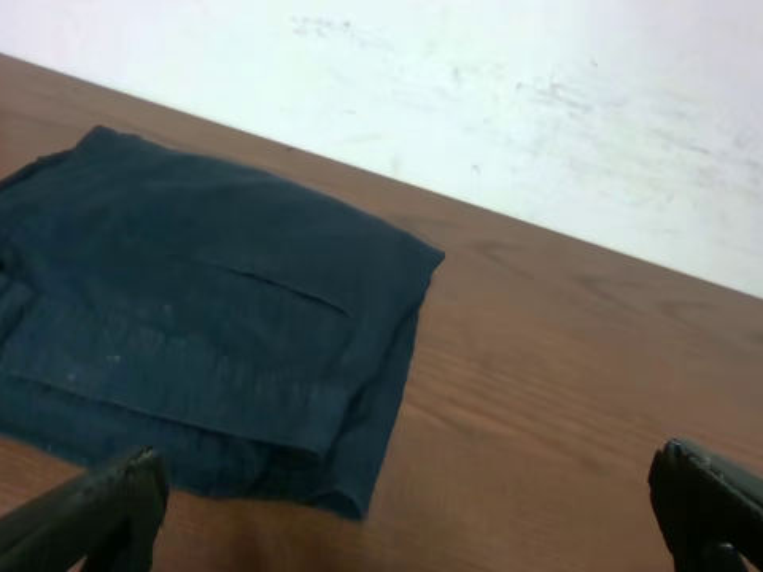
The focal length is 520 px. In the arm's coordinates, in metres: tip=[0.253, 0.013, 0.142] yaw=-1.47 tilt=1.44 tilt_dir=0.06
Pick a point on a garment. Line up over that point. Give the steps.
Garment: at (164, 304)
Where the gripper would land: below the image
Offset right in the image ≈ -0.101 m
Offset up in the image ≈ 0.159 m
Image right, in the arm's axes = (cos(yaw), sin(yaw)) = (cos(-1.47), sin(-1.47)) = (0.101, -0.995)
Image up, in the arm's axes = (-sin(yaw), cos(yaw)) = (0.995, 0.101)
Move = offset right × image right + offset up × image up = -0.101 × (0.101, -0.995) + 0.159 × (0.995, 0.101) = (0.148, 0.117) m
New position = tip + move = (0.253, 0.013) + (0.148, 0.117) = (0.401, 0.130) m
Length of the move = √(0.148² + 0.117²) = 0.189 m
Lined up already (within 0.02 m)? 0.189 ≥ 0.02, so no
